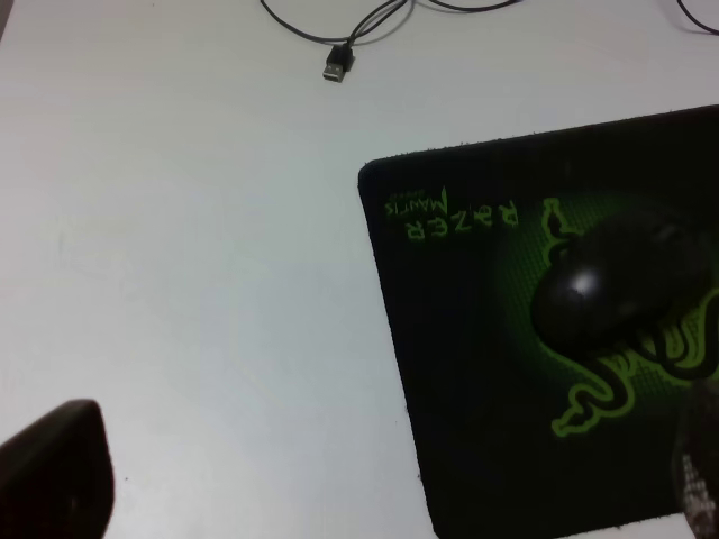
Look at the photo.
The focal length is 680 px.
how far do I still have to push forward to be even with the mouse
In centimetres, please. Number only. 23.1
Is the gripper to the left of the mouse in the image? yes
